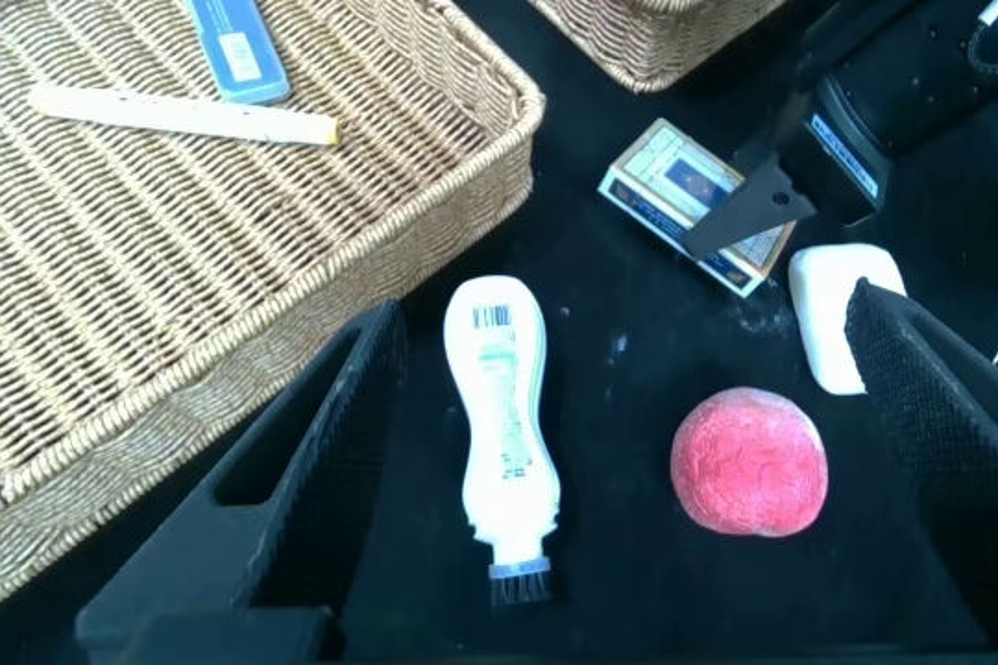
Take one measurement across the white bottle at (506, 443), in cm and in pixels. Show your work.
Actual size ≈ 14.7 cm
Edges: (488, 277), (525, 602)
Size in the image = √((525 - 488)² + (602 - 277)²) = 327 px
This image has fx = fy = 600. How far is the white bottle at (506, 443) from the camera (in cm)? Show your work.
Distance from the camera = focal length × actual size / size in the image = 600 × 14.7 / 327 = 27.0 cm
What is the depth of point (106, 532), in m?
0.258
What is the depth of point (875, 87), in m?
0.232
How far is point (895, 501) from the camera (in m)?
0.312
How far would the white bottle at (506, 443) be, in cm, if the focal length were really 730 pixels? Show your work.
Distance from the camera = focal length × actual size / size in the image = 730 × 14.7 / 327 = 32.8 cm
